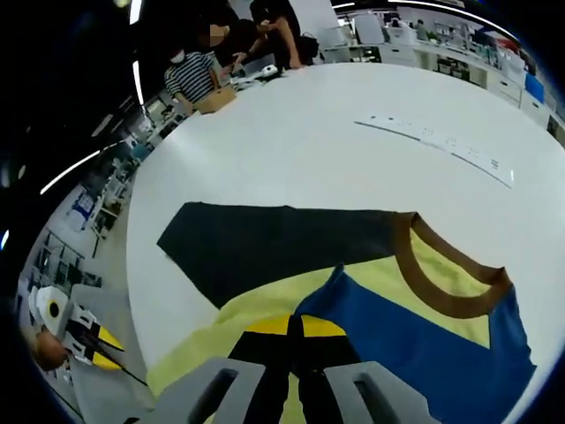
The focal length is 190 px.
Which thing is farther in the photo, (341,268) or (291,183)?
(291,183)

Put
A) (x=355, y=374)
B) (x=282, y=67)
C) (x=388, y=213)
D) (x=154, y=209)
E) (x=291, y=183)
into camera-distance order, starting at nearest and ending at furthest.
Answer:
1. (x=355, y=374)
2. (x=388, y=213)
3. (x=291, y=183)
4. (x=154, y=209)
5. (x=282, y=67)

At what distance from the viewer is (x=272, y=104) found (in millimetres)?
486

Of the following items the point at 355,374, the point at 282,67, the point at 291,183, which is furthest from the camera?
the point at 282,67

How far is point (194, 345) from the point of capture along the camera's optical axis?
16.1 cm

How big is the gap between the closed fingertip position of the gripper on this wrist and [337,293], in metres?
0.029

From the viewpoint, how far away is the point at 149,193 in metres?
0.519

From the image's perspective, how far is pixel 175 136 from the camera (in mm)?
932

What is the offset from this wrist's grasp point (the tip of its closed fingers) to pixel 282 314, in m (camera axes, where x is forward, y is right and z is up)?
(0.029, -0.019, -0.024)

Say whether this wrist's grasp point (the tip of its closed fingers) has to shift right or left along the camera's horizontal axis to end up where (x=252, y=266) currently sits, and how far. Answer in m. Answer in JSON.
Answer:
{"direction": "left", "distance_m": 0.053}

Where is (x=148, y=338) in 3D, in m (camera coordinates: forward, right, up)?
(0.196, -0.230, -0.182)

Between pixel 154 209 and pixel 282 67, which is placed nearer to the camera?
pixel 154 209

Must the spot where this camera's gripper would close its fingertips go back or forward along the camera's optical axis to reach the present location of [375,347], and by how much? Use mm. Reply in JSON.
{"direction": "back", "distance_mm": 21}

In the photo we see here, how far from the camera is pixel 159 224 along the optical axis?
350 mm

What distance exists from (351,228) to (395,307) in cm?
8.9

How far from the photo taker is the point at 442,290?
11.3cm

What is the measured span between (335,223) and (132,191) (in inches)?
40.41

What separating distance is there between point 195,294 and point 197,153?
0.452 metres

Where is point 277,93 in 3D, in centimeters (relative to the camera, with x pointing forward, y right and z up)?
(55.6, -4.6, 48.8)

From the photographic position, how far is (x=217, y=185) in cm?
32.9

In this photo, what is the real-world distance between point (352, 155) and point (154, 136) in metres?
5.703

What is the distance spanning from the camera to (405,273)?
0.136m

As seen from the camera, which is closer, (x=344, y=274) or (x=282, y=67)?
(x=344, y=274)

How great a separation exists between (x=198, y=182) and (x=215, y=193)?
0.098m

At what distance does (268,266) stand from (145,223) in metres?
0.426

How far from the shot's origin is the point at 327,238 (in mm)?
185

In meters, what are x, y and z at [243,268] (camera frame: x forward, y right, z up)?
(0.202, -0.053, -0.048)
